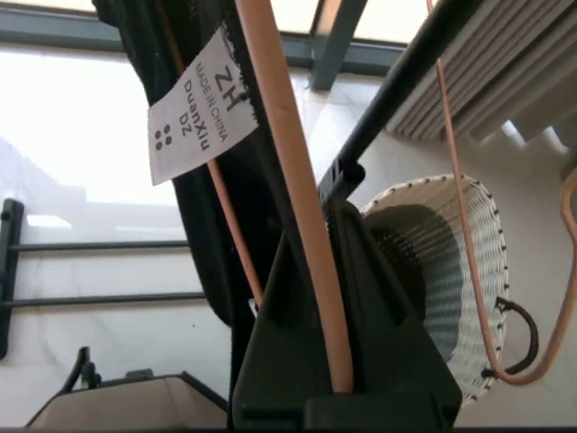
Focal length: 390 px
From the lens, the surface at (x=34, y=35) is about 1.4 m away.
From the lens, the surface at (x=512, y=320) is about 1.5 m away.
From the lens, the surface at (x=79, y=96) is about 1.4 m away.
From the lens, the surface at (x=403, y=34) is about 1.5 m away.
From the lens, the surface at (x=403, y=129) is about 1.6 m away.
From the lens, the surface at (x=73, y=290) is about 1.3 m away.
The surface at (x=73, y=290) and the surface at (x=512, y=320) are 1.6 m apart.
